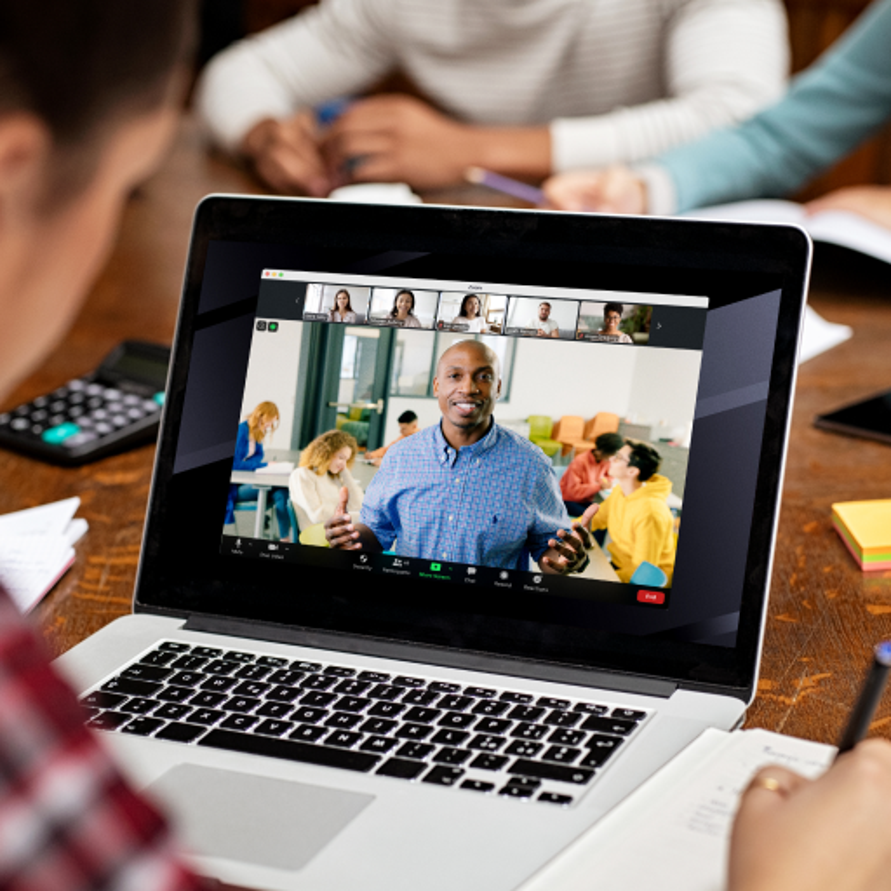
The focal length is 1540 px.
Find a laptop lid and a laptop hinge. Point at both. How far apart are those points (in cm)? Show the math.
Laptop lid: pixel (538, 453), depth: about 78.3 cm
Laptop hinge: pixel (434, 655), depth: about 77.4 cm
Gap in the image plane: about 11.5 cm
Depth gap = 78.3 - 77.4 = 0.9 cm
Distance = sqrt(gap in the image plane^2 + depth gap^2) = sqrt(11.5^2 + 0.9^2) = 11.5 cm
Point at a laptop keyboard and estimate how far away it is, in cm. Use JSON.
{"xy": [368, 719], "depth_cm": 72.3}
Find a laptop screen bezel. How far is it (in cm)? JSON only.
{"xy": [500, 237], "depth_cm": 81.5}
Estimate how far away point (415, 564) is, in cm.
78.9
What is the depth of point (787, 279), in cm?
77.2
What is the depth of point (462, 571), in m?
0.783
